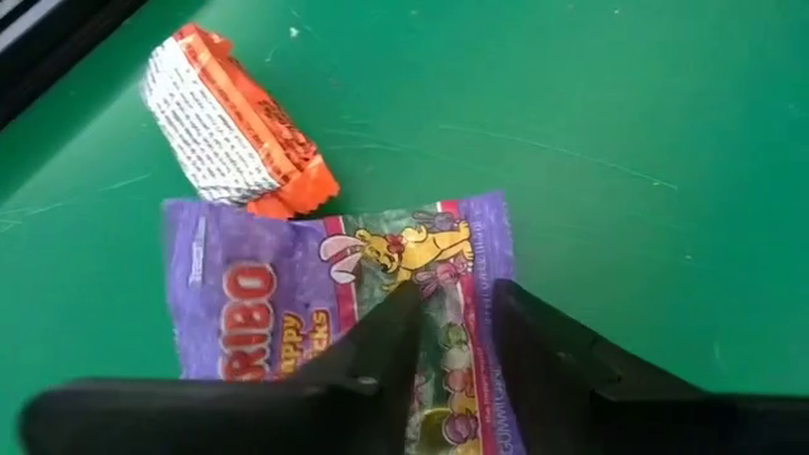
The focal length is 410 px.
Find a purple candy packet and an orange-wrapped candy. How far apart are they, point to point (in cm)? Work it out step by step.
Purple candy packet: pixel (343, 317), depth ≈ 10.2 cm
Orange-wrapped candy: pixel (229, 120), depth ≈ 9.7 cm
Difference across the image ≈ 5.5 cm
Depth difference = 10.2 − 9.7 = 0.5 cm
Total distance = √(difference across the image² + depth difference²) = √(5.5² + 0.5²) = 5.5 cm
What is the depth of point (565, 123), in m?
0.108
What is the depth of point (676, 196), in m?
0.100
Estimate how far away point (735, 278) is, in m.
0.094
